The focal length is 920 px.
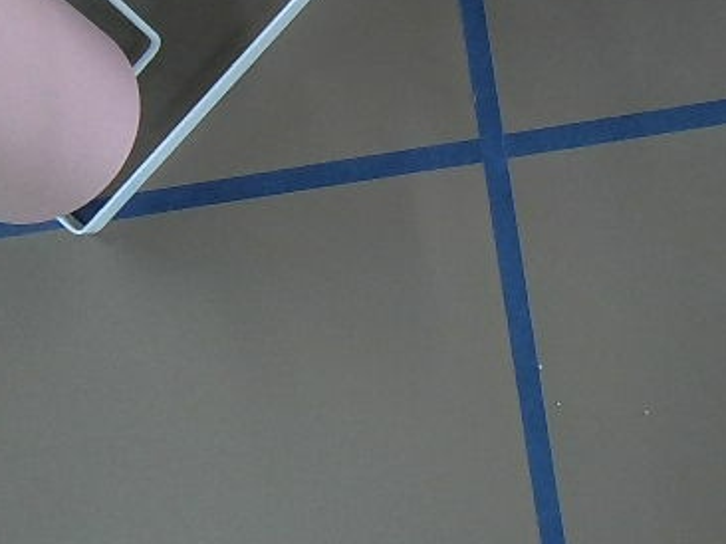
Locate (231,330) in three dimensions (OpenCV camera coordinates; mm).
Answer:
(-54, 24, 388)

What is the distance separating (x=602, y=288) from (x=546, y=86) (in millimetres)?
85

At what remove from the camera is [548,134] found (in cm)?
36.8

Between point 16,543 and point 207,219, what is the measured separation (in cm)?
16.0

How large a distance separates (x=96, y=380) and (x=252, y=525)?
3.52 inches

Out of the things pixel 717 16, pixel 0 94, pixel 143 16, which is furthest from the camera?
pixel 143 16

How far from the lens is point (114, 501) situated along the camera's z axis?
0.40m

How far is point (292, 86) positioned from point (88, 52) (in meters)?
0.10

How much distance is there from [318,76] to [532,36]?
0.290 feet

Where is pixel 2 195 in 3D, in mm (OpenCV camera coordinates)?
(-115, -25, 303)

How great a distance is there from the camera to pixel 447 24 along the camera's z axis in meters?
0.37

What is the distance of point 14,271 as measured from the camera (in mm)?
398

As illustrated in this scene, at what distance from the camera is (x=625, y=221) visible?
0.37 m

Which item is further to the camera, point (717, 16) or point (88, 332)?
point (88, 332)

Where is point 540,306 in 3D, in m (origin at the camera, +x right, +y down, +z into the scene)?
(0.072, 0.014, 0.372)

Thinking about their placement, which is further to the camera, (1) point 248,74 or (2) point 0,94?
(1) point 248,74

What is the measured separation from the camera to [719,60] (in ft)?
1.17

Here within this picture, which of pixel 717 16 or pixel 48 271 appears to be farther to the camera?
pixel 48 271

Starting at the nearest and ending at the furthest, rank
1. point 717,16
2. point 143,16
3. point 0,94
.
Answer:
point 0,94 < point 717,16 < point 143,16

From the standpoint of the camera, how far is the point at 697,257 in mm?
363

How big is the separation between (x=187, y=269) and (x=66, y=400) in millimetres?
76

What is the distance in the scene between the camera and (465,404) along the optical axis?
1.240 ft

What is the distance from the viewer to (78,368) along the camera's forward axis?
15.62 inches
